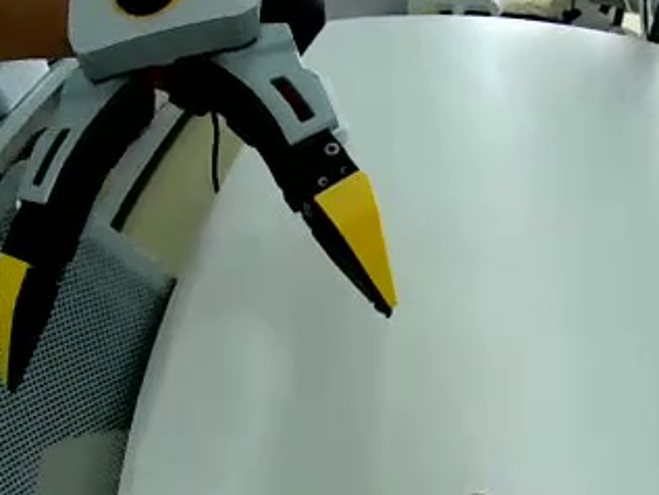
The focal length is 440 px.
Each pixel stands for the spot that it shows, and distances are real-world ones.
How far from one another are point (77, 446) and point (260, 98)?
0.246m

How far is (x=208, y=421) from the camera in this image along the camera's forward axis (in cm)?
23.9

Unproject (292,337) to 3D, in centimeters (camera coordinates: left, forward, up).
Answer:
(2.3, 26.3, -5.3)

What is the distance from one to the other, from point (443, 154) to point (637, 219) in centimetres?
16.0

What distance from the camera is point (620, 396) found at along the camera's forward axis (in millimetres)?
192

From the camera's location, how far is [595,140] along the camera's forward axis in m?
0.332

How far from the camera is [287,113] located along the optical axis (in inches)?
6.41

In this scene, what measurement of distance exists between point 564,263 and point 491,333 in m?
0.075

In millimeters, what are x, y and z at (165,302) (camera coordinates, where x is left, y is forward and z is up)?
(126, 319, -36)

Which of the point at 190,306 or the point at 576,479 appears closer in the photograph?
the point at 576,479

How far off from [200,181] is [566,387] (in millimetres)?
1624

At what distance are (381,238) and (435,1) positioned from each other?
127.3 cm

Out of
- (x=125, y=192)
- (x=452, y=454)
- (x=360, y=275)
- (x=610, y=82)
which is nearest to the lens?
(x=360, y=275)

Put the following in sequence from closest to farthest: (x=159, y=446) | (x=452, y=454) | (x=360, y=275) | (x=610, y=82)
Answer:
(x=360, y=275) → (x=452, y=454) → (x=159, y=446) → (x=610, y=82)

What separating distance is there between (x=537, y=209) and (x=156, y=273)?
28.3 cm

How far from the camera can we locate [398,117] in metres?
0.391

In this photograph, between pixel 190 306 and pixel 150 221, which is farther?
pixel 150 221

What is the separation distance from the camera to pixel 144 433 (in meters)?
0.243

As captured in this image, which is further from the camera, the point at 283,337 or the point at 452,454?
the point at 283,337

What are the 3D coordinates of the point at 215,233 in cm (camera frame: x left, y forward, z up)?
(8.9, 33.7, 1.3)

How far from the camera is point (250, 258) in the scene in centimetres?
31.1

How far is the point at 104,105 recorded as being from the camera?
0.162m

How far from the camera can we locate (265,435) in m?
0.226
